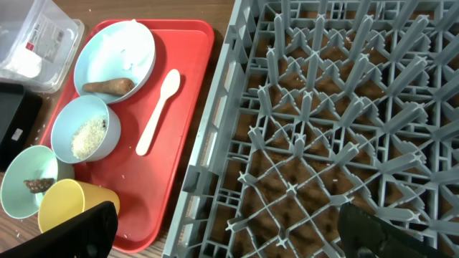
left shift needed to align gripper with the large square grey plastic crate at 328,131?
No.

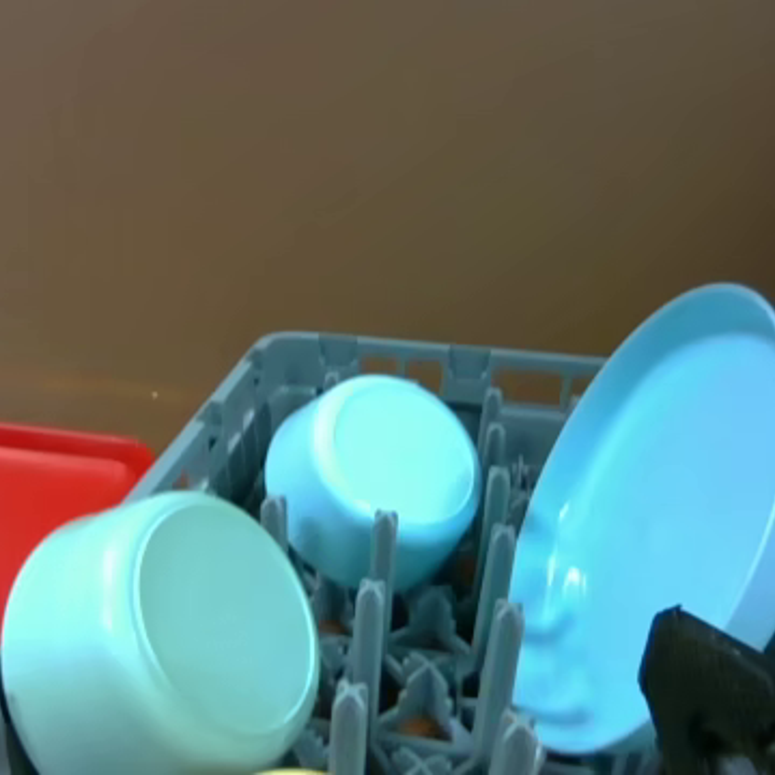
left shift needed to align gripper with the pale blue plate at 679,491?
No.

